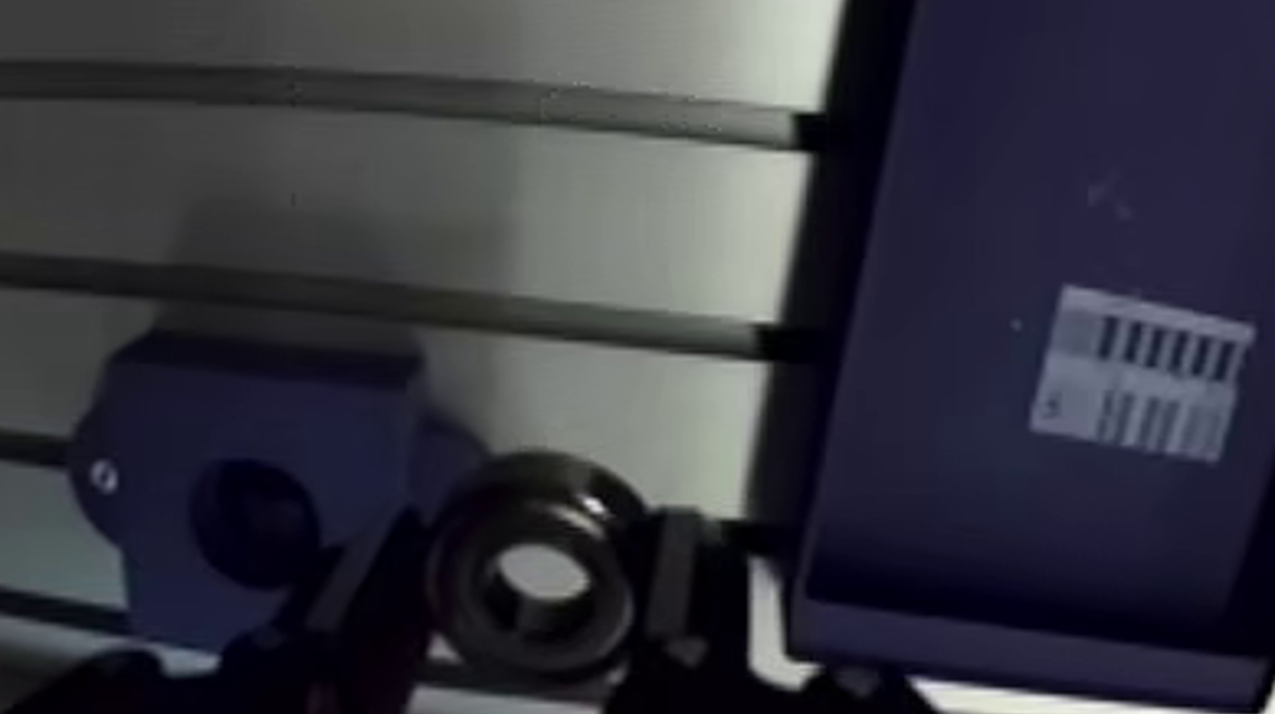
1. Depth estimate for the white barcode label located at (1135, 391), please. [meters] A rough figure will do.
The depth is 0.29 m.
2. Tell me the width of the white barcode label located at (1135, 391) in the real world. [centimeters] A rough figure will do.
Approximately 3 cm.
